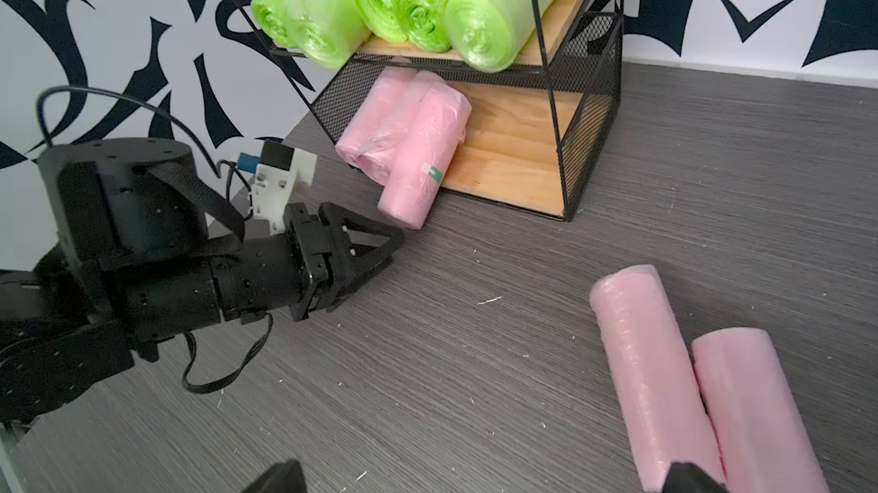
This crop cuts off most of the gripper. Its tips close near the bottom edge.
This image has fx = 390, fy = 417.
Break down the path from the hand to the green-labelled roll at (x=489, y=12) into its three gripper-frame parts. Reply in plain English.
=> 0 in left, 4 in up and 8 in forward, relative to the hand.
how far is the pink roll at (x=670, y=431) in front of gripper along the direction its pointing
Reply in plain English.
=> Something like 4 in.
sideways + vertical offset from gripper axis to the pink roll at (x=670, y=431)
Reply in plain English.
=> The in-plane displacement from the gripper axis to the pink roll at (x=670, y=431) amounts to 4 in right and 4 in down.
